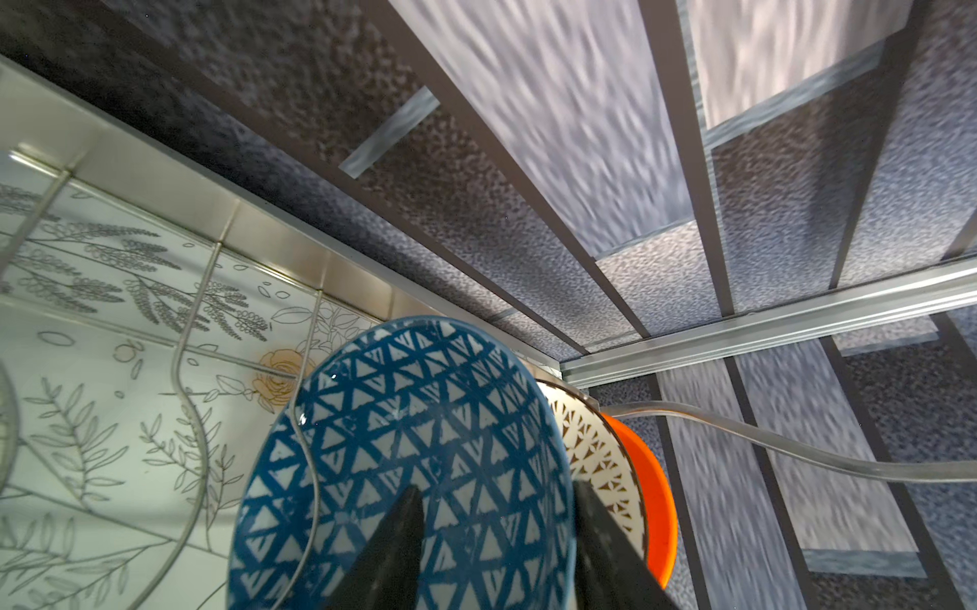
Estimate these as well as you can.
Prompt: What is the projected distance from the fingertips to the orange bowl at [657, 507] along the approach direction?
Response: 6.5 cm.

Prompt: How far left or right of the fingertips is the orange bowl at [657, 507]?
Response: Right: 9.2 cm.

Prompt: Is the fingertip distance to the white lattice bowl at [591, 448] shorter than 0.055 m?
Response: No.

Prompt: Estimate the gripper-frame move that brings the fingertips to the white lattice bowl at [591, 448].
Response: Right: 4.9 cm, then down: 5.0 cm, then forward: 6.4 cm.

